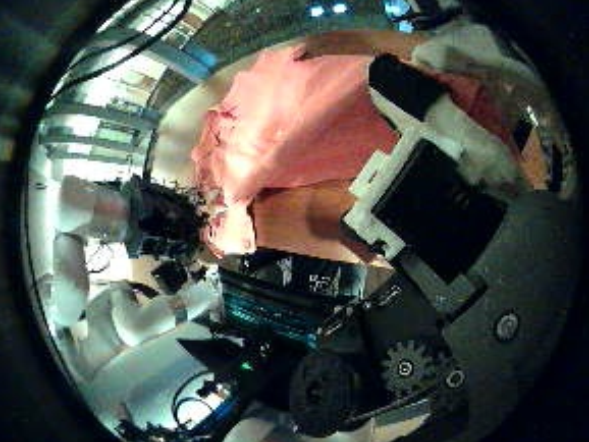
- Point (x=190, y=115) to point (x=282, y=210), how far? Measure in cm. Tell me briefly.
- The 3D distance between point (x=190, y=115) and point (x=282, y=210) comes to 58.1 cm.
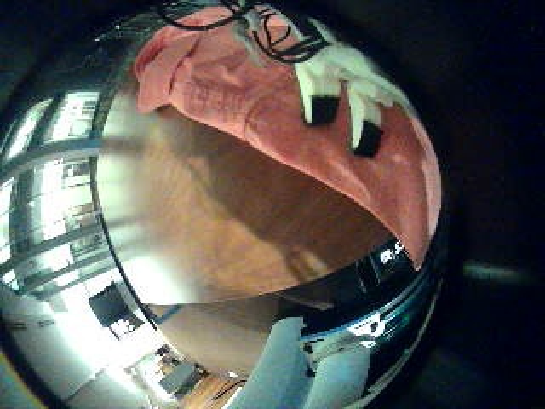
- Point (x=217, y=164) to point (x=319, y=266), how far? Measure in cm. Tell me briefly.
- The 3D distance between point (x=217, y=164) and point (x=319, y=266) comes to 9.6 cm.
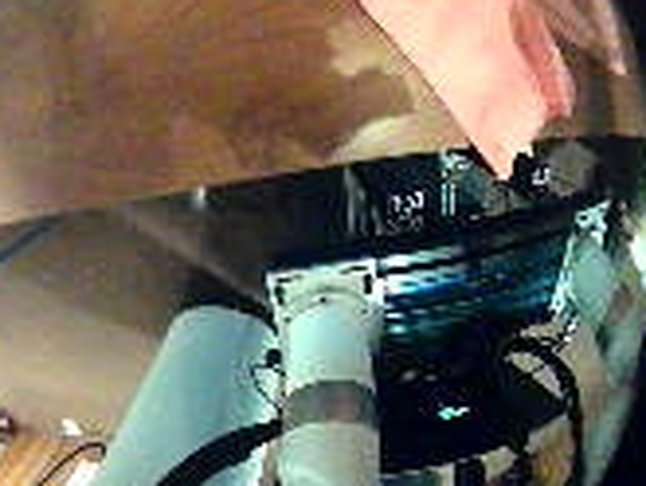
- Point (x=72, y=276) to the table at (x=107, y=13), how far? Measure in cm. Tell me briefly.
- The 3D distance between point (x=72, y=276) and the table at (x=107, y=13) comes to 153.4 cm.
